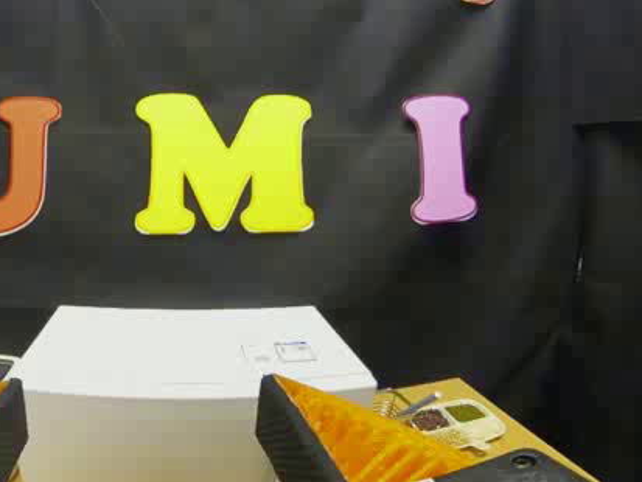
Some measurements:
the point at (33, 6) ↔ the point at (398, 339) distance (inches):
41.3
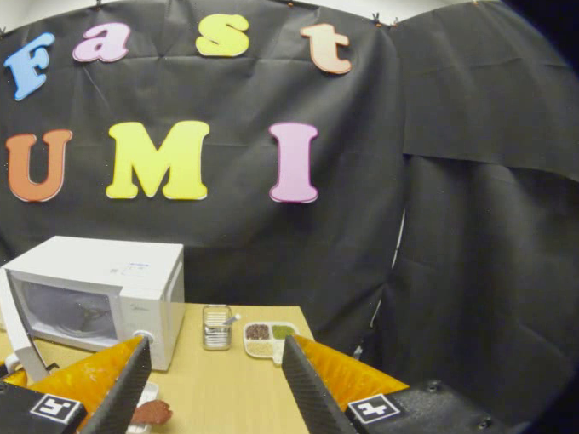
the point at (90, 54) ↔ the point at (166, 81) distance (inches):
14.3
